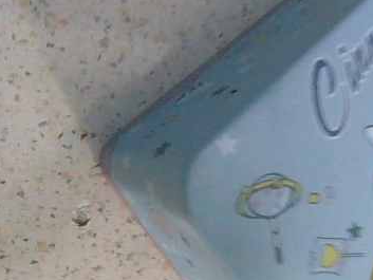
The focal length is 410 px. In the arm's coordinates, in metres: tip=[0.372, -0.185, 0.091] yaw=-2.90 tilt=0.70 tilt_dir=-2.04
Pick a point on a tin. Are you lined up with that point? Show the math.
Tin: pixel (270, 178)
Where the gripper would land if lowered straight down: (75, 206)
Offset right in the image ≈ 0.034 m
Offset up in the image ≈ 0.016 m
Image right, in the arm's axes = (cos(yaw), sin(yaw)) = (cos(-2.90), sin(-2.90)) = (-0.971, -0.239)
Image up, in the arm's axes = (-sin(yaw), cos(yaw)) = (0.239, -0.971)
Move = offset right * image right + offset up * image up = 0.034 * (-0.971, -0.239) + 0.016 * (0.239, -0.971) = (-0.029, -0.024) m
Goal = tip + move = (0.372, -0.185) + (-0.029, -0.024) = (0.343, -0.209) m
Length of the move = sqrt((-0.029)^2 + (-0.024)^2) = 0.038 m
Lined up (within 0.02 m)? 0.038 >= 0.02, so no
